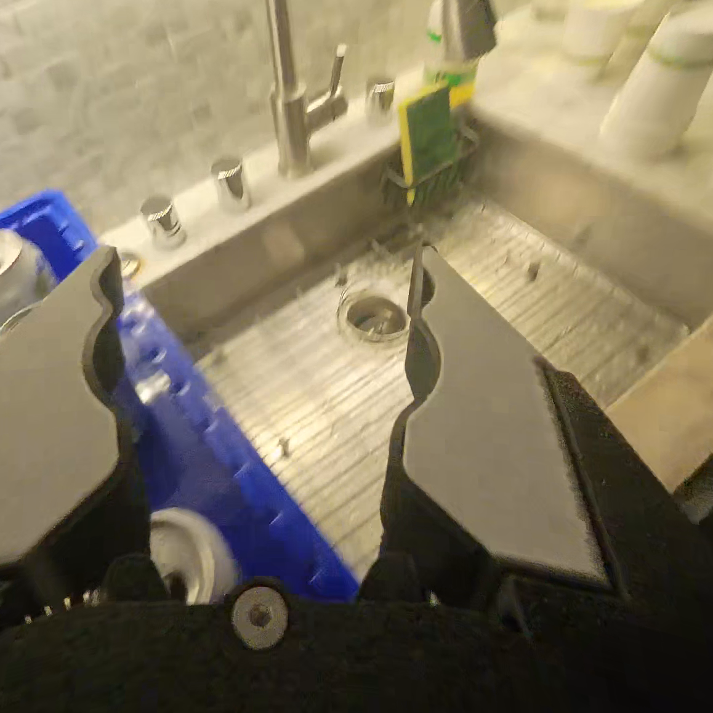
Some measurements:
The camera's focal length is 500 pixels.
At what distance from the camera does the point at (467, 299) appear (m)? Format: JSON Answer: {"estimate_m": 0.115}
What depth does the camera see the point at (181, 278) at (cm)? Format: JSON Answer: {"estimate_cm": 60.3}
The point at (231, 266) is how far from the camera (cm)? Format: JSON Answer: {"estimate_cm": 65.3}
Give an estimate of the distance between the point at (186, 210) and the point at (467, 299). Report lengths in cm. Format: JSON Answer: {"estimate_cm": 61.1}
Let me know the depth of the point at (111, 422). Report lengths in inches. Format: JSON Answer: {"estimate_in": 3.0}
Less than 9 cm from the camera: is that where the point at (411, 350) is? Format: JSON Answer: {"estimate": false}
